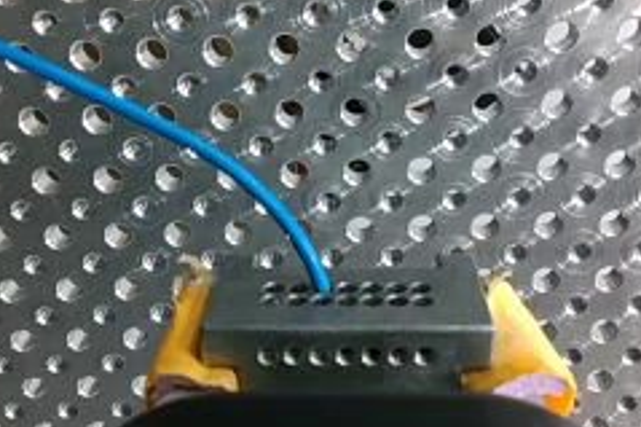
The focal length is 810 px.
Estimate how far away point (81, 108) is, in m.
0.250
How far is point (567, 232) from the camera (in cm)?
26.0
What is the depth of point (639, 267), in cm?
26.4
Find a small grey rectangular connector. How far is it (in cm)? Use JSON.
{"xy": [387, 334], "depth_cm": 11.9}
